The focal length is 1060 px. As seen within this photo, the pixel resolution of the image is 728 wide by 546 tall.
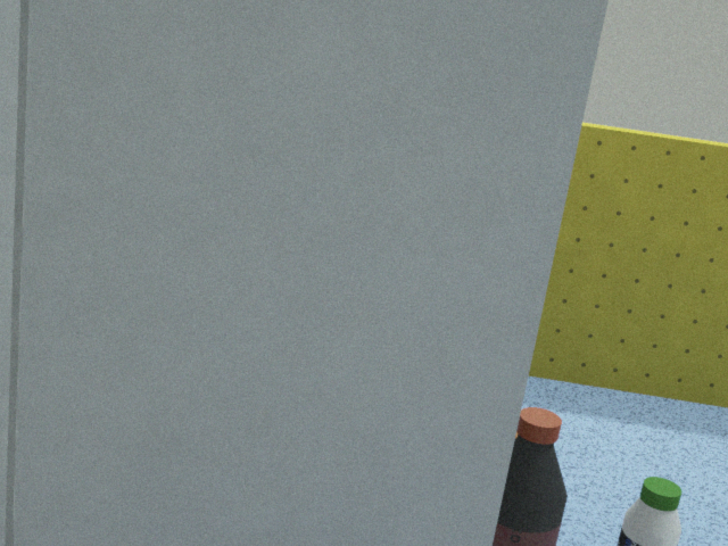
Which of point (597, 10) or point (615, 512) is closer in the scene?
point (597, 10)

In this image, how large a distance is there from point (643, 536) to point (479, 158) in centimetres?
43.8

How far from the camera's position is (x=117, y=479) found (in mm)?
520

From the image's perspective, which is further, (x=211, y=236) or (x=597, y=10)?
(x=597, y=10)

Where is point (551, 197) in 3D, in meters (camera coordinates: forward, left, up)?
(0.552, -0.097, 0.039)

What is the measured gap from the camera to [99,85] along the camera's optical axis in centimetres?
44.7

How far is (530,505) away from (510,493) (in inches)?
0.64

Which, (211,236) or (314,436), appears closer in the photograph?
(211,236)

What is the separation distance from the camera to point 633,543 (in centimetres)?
84.5

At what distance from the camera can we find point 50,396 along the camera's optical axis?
490 mm

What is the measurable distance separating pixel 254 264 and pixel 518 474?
0.324 metres

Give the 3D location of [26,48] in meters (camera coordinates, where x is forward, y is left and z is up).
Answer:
(0.438, 0.142, 0.094)

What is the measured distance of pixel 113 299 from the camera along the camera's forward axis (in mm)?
484

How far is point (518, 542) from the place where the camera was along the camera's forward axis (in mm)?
749

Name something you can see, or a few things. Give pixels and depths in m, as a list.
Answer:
- bottle (532,484): 0.741 m

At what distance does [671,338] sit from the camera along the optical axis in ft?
4.102

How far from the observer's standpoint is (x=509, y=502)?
0.743m

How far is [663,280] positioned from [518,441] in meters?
0.542
